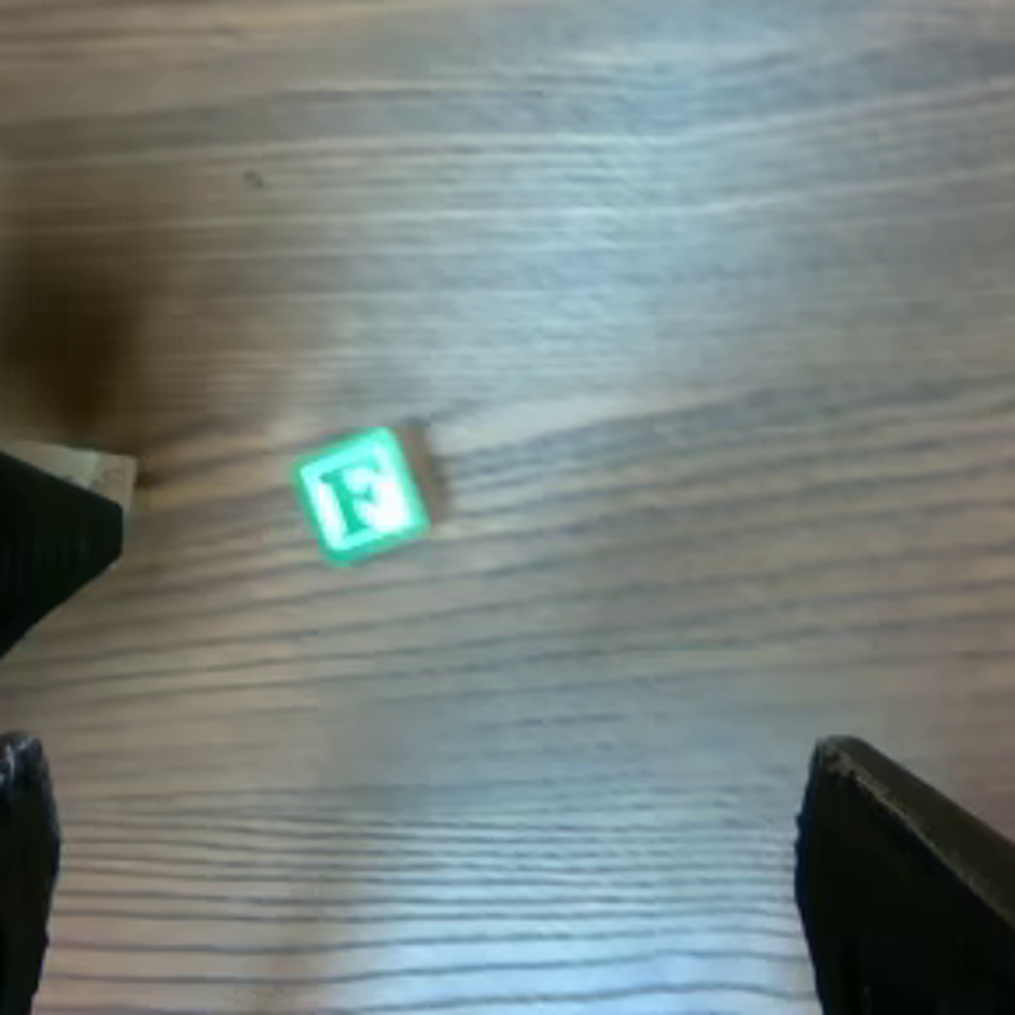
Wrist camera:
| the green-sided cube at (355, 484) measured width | 30 millimeters. |
